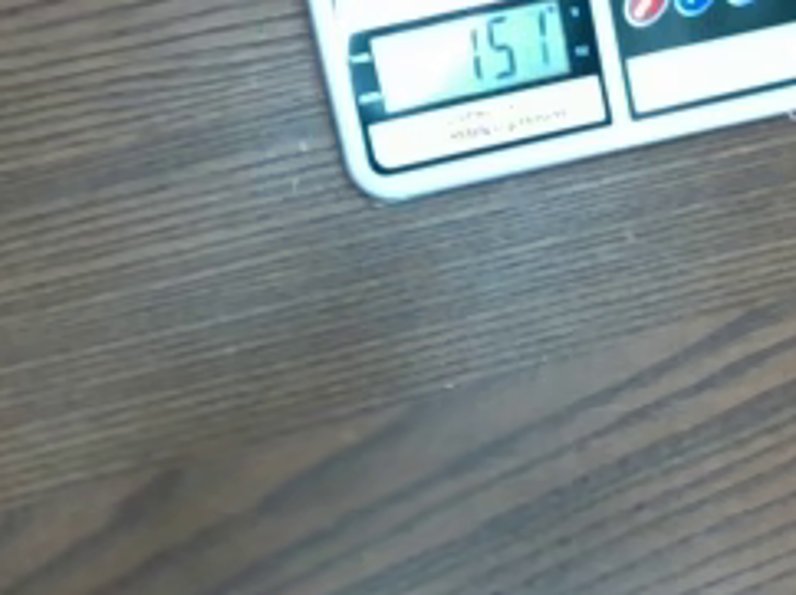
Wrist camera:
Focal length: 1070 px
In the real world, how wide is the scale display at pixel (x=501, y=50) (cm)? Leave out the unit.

2.1

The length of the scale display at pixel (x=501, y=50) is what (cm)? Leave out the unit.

5.1

